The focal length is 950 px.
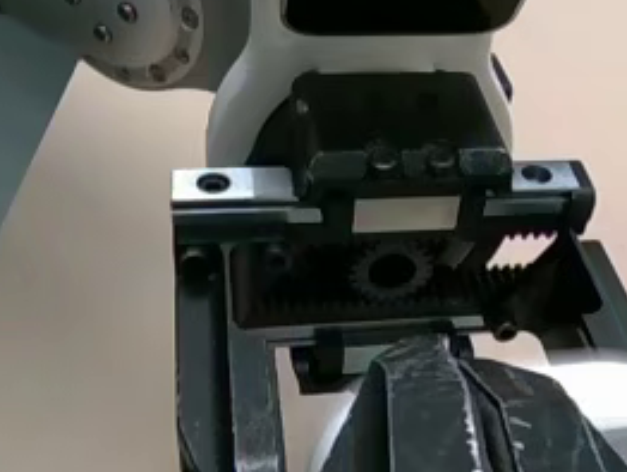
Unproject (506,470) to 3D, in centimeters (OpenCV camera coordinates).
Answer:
(1.5, 1.8, 6.9)

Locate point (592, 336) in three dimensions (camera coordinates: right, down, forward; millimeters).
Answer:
(49, 18, 162)

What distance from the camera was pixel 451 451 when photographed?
0.226 ft

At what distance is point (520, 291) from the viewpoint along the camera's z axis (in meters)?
0.173

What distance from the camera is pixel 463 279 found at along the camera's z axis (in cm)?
16.9

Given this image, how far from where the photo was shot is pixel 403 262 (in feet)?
0.544

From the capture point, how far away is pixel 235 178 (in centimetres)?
15.5

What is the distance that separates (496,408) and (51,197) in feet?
0.911

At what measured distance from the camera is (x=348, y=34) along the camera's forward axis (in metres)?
0.158

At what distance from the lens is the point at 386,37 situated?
15.9 centimetres

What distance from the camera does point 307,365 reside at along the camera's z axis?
0.174 m

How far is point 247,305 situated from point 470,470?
3.59 inches

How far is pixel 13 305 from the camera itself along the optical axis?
0.303 m

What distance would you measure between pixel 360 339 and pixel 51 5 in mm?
138

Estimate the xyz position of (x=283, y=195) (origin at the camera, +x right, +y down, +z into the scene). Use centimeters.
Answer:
(-0.4, -0.6, 15.2)
